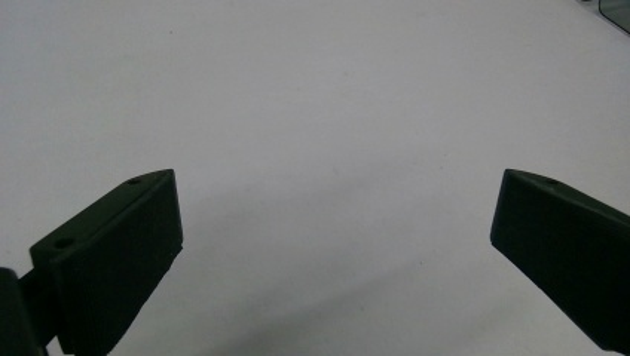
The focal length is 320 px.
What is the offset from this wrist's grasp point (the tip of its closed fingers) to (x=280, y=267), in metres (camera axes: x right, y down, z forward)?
(-0.024, 0.035, 0.023)

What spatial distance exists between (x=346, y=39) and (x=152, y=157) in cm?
15.2

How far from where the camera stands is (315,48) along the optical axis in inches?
8.54

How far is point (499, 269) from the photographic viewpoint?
0.146m

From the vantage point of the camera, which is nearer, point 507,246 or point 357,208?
point 507,246

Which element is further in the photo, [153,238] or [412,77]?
[412,77]

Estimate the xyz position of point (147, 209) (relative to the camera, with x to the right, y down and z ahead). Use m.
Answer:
(-0.038, 0.007, 0.074)

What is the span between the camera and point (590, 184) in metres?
0.181

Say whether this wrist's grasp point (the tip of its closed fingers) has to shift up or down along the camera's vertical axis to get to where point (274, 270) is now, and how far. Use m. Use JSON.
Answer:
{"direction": "down", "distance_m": 0.036}

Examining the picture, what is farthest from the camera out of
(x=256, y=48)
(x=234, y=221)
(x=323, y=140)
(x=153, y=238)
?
(x=256, y=48)

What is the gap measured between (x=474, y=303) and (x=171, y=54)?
21.1cm

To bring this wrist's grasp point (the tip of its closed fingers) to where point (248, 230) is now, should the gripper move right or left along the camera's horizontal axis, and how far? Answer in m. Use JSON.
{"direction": "left", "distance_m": 0.039}

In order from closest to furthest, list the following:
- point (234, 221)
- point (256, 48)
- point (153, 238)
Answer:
point (153, 238) → point (234, 221) → point (256, 48)

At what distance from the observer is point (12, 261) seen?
0.401 feet

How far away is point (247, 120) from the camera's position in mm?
175

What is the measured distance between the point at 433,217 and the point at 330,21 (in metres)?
0.163

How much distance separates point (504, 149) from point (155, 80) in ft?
0.675

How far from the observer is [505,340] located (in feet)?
0.425

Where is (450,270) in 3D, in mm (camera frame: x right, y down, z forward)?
(60, 41, 143)

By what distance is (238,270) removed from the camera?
0.132 meters

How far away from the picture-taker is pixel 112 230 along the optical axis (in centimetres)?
6.2

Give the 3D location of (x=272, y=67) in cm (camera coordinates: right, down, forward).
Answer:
(-2.7, -6.9, 20.1)

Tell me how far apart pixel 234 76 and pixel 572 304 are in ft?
0.604

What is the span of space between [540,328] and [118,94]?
23.2 centimetres

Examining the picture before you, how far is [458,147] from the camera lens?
18.4 centimetres

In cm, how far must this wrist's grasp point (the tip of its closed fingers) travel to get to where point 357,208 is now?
4.6
